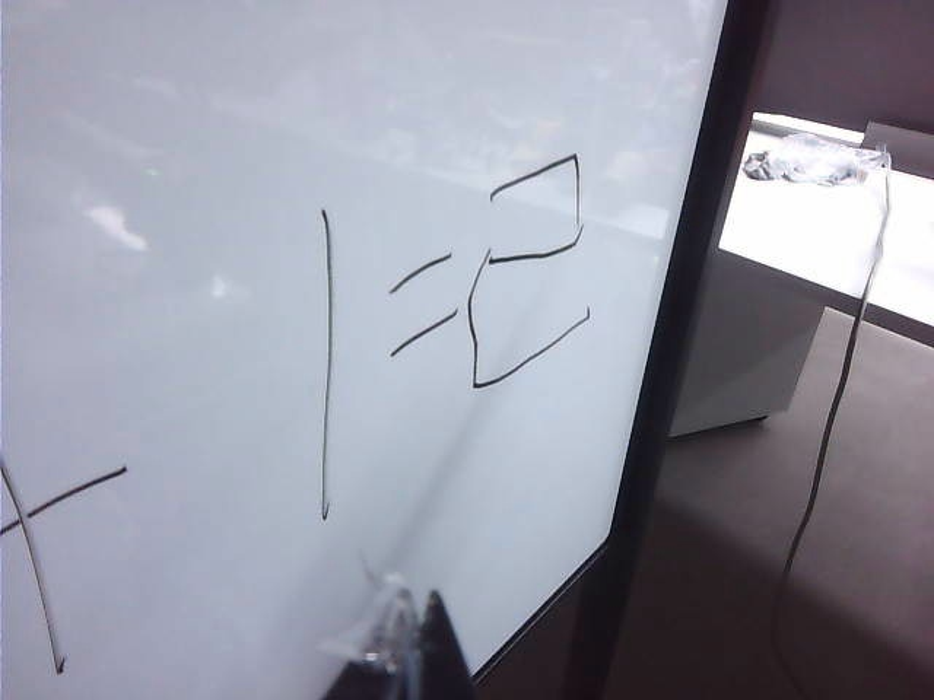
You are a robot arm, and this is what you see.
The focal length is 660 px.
Would you say the whiteboard at (504, 145) is left or right of the gripper?
Right.
Along the approach direction, how far is the whiteboard at (504, 145) past the fingertips? Use inches. A rough figure will do.
About 8 in.
